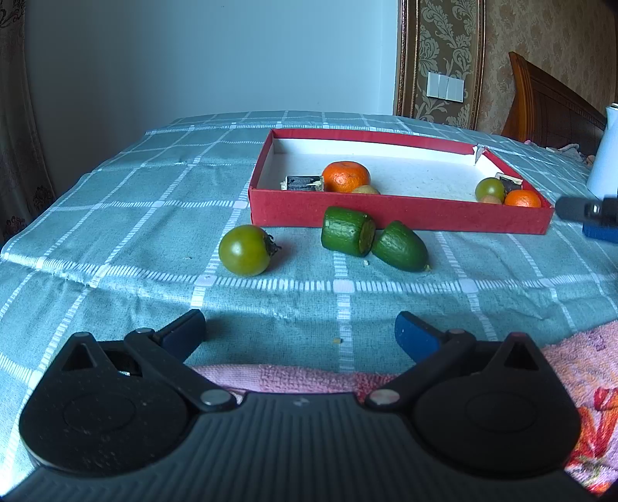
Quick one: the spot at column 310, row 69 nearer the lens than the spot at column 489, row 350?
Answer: no
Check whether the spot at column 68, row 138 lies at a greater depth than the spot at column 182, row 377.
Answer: yes
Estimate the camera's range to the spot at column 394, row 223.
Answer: 19.0 centimetres
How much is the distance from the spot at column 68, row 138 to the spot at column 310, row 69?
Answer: 83.2 centimetres
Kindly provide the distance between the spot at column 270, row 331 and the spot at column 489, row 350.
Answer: 10.9 centimetres
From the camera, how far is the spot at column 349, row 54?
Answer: 76.3 centimetres
